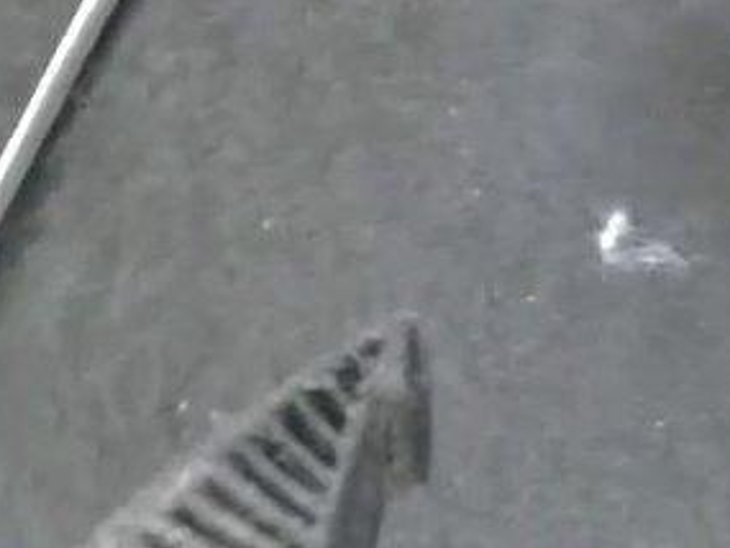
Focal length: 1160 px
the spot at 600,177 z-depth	0.165 meters
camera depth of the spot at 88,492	0.192 meters
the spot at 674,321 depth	0.164 meters
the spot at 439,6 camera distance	0.170 meters
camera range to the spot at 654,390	0.165 meters
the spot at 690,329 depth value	0.163 meters
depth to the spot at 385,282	0.175 meters
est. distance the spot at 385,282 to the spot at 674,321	0.043 meters
